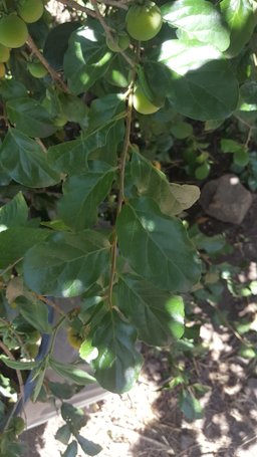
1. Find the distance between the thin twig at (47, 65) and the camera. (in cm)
I'd say 78.8 centimeters.
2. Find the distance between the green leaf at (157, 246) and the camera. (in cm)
I'd say 65.8 centimeters.
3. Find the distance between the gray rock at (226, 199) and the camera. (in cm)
I'd say 168.2 centimeters.
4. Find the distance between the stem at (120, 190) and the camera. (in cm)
I'd say 71.2 centimeters.
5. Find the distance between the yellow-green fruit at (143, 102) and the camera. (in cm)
I'd say 69.5 centimeters.
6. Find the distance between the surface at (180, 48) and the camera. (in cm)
I'd say 67.1 centimeters.
